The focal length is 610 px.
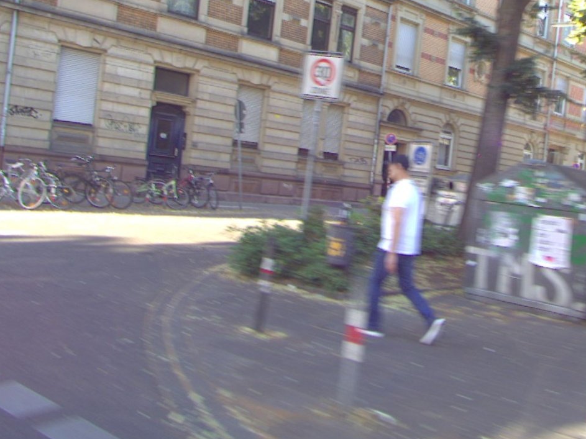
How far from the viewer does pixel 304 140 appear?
76.0ft

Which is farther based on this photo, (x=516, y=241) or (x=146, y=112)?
(x=146, y=112)

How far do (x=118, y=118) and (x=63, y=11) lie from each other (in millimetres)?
3110

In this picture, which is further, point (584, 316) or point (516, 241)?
point (516, 241)

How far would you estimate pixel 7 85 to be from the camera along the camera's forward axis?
17.4 meters

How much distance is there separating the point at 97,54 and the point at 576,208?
51.5 feet

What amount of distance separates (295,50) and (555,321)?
1694 centimetres

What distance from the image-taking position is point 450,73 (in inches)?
1084

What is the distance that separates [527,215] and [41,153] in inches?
575

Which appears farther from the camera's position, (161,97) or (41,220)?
(161,97)

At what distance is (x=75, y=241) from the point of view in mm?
10246

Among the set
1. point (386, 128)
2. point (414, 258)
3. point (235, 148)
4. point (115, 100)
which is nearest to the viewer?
point (414, 258)

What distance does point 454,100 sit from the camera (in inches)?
1060

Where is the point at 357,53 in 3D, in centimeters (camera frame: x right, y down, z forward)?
(253, -623, 2361)

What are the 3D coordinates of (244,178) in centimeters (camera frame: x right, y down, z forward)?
(-159, -138, 2158)

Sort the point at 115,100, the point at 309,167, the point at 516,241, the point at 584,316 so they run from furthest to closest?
the point at 309,167 → the point at 115,100 → the point at 516,241 → the point at 584,316

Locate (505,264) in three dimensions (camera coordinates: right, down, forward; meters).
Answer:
(2.65, 0.55, 7.36)

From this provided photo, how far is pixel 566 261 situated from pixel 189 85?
15993 mm

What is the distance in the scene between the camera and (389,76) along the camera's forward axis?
24.7 meters

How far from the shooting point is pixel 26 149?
1784 cm

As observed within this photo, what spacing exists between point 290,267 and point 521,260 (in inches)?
115

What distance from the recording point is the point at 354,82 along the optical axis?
928 inches

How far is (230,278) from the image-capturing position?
826 centimetres
